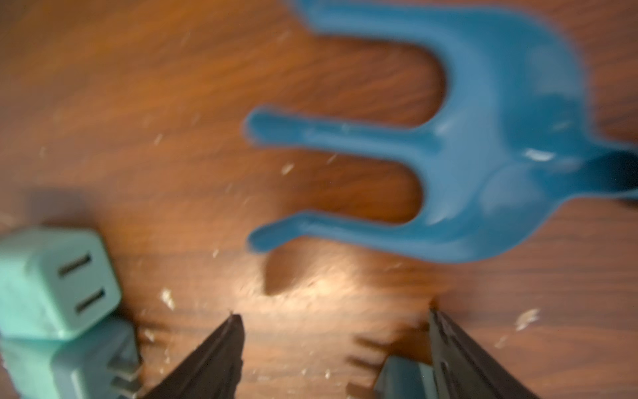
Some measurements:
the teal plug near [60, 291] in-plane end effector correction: left: 0.115 metres and up: 0.012 metres
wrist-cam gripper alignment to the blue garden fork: right: 0.055 metres and up: 0.069 metres
